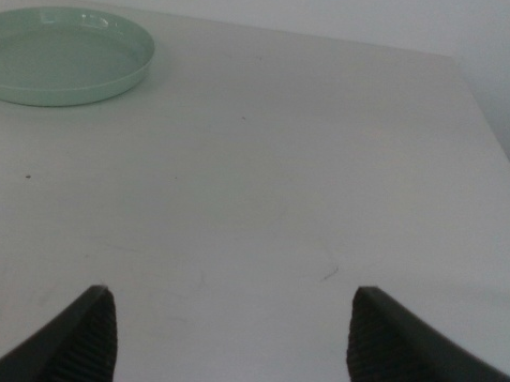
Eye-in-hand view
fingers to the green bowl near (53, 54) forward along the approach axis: 39.9 cm
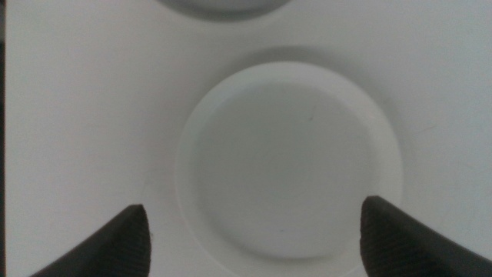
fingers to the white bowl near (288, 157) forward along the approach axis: 17.8 cm
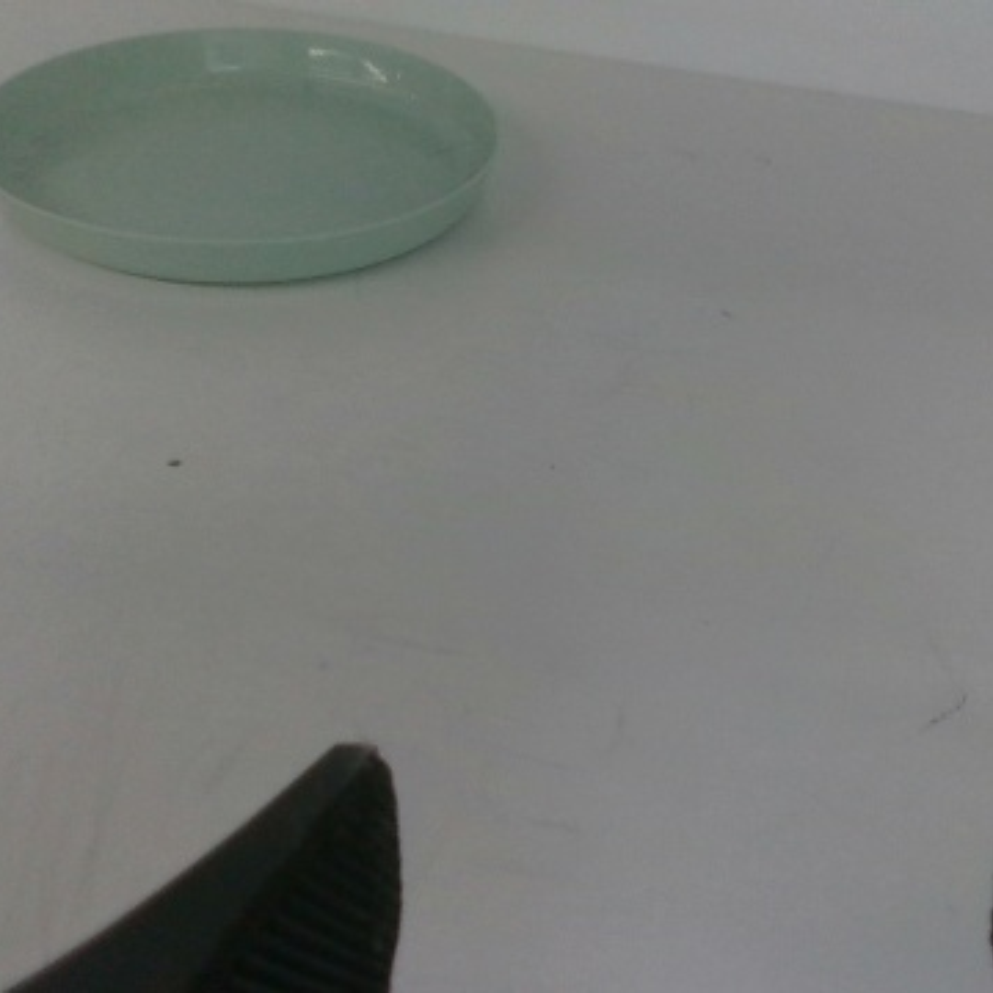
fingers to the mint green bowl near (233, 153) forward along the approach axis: 39.4 cm
